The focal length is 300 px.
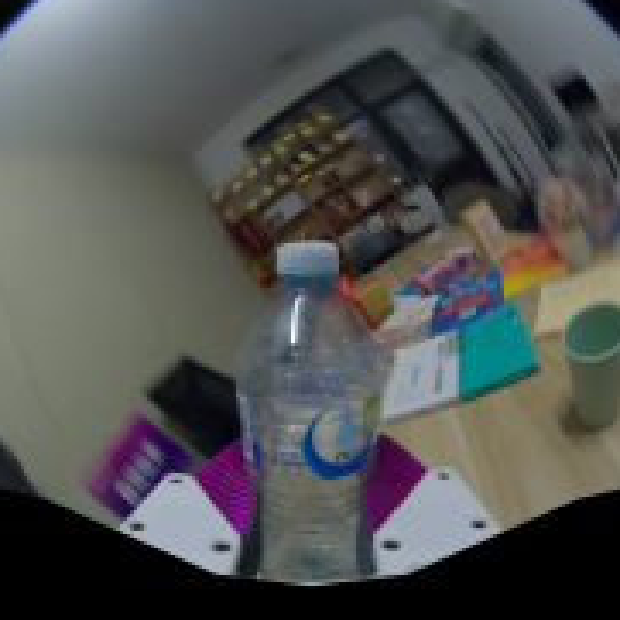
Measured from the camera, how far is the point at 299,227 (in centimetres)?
336.0

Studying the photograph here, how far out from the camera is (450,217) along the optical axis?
100.65 inches

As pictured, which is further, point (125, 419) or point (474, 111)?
point (474, 111)

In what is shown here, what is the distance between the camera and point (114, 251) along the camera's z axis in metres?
1.841

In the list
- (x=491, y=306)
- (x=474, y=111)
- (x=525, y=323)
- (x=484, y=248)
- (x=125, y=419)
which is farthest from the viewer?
(x=474, y=111)

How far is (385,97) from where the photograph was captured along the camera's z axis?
2837 mm

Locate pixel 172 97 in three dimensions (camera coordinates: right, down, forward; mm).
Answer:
(-1344, -2078, 2115)

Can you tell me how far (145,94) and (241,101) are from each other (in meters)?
1.401

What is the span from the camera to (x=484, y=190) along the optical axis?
2417 mm

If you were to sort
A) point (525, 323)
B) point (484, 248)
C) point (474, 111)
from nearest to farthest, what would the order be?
point (525, 323), point (484, 248), point (474, 111)

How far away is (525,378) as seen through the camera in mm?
328

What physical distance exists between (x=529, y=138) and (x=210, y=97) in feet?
12.958

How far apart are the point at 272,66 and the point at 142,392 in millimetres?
3437

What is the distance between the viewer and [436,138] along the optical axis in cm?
291.2

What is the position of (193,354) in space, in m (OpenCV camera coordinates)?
(-0.868, 0.329, 2.097)

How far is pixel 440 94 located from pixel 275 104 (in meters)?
2.054

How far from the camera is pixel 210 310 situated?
252.7 centimetres

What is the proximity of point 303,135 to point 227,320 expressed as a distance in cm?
223.1

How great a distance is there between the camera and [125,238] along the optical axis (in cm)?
199.1

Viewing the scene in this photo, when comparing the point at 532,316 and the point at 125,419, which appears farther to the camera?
the point at 125,419

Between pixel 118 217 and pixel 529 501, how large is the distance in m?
2.716

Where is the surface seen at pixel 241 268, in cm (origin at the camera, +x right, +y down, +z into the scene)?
(-78.3, -47.1, 334.4)

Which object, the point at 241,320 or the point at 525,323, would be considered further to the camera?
the point at 241,320
